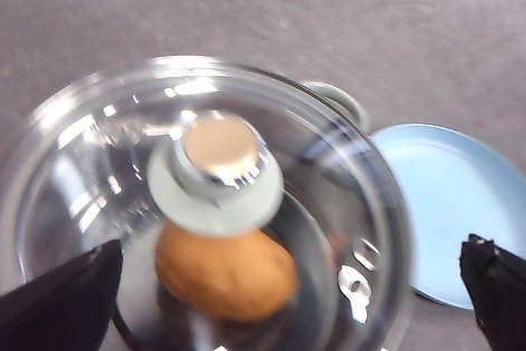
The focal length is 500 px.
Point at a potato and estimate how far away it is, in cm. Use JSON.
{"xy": [225, 273], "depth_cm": 31.0}
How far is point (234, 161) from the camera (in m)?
0.253
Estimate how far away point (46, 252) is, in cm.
28.9
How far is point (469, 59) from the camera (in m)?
0.678
